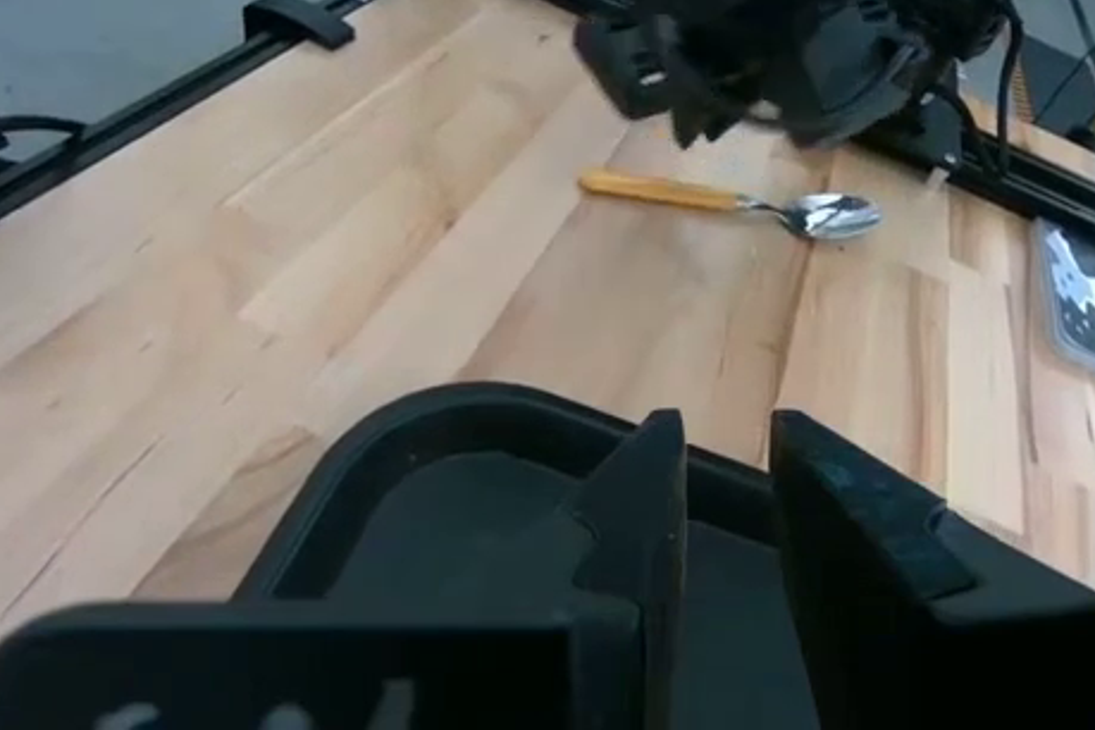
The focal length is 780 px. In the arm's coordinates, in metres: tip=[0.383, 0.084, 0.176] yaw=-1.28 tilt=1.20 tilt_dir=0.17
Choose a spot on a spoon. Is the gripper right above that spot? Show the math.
Spoon: at (824, 215)
Going straight down, the gripper lands: below the image
Offset right in the image ≈ 0.149 m
Offset up in the image ≈ 0.331 m
Image right, in the arm's axes = (cos(yaw), sin(yaw)) = (cos(-1.28), sin(-1.28)) = (0.287, -0.958)
Image up, in the arm's axes = (-sin(yaw), cos(yaw)) = (0.958, 0.287)
Move = offset right × image right + offset up × image up = 0.149 × (0.287, -0.958) + 0.331 × (0.958, 0.287) = (0.360, -0.048) m
Goal = tip + move = (0.383, 0.084) + (0.360, -0.048) = (0.743, 0.036) m
Length of the move = √(0.360² + (-0.048)²) = 0.363 m
Lined up (within 0.02 m)? 0.363 ≥ 0.02, so no
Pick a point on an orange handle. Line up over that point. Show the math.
Orange handle: at (671, 192)
Going straight down, the gripper lands: below the image
Offset right in the image ≈ 0.051 m
Offset up in the image ≈ 0.323 m
Image right, in the arm's axes = (cos(yaw), sin(yaw)) = (cos(-1.28), sin(-1.28)) = (0.287, -0.958)
Image up, in the arm's axes = (-sin(yaw), cos(yaw)) = (0.958, 0.287)
Move = offset right × image right + offset up × image up = 0.051 × (0.287, -0.958) + 0.323 × (0.958, 0.287) = (0.324, 0.044) m
Goal = tip + move = (0.383, 0.084) + (0.324, 0.044) = (0.707, 0.128) m
Length of the move = √(0.324² + 0.044²) = 0.327 m
Lined up to begin with (within 0.02 m)? 0.327 ≥ 0.02, so no
